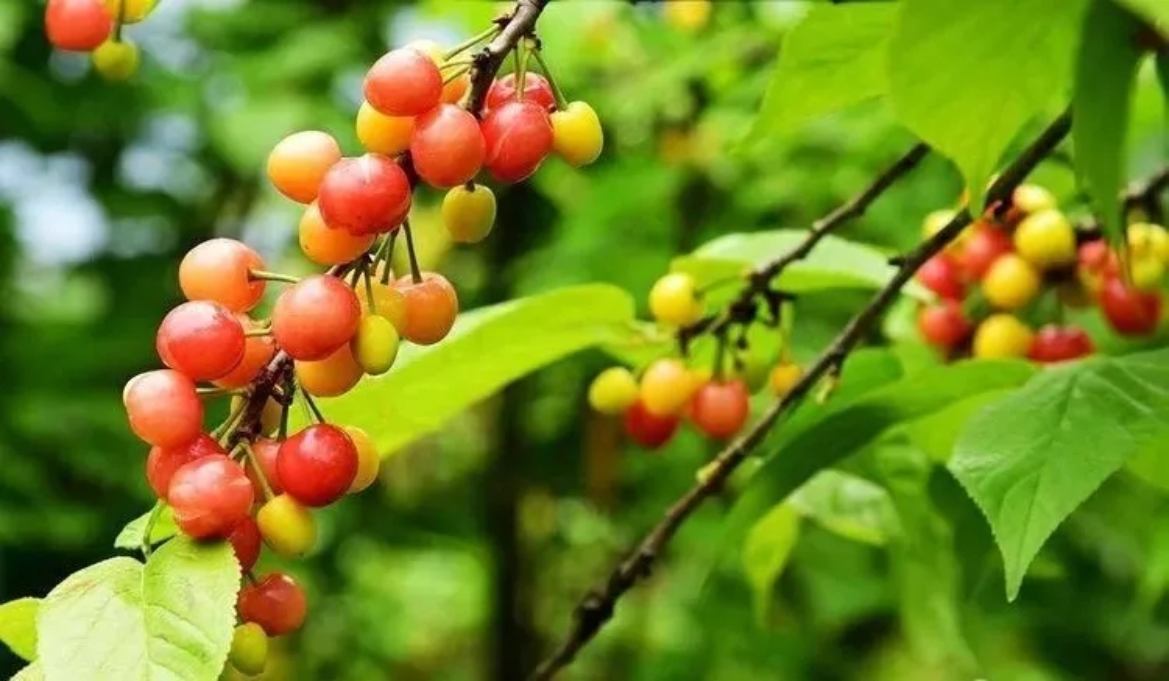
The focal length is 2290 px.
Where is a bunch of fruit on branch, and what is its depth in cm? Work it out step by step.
Location: (329, 310)
Opposite edges: (189, 535), (497, 25)
Size in pixels = √((497 - 189)² + (535 - 25)²) = 596 px
Real size ≈ 9.7 cm
Depth = focal length · real size / size in pixels = 2290 · 9.7 / 596 = 37.3 cm
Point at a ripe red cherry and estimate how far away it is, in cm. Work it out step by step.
Location: (365, 195)
Opposite edges: (317, 200), (409, 190)
Size in pixels = √((409 - 317)² + (200 - 190)²) = 93 px
Real size ≈ 1.5 cm
Depth = focal length · real size / size in pixels = 2290 · 1.5 / 93 = 36.9 cm
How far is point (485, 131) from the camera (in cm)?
37.3
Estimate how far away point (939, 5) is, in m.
0.376
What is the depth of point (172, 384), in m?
0.370
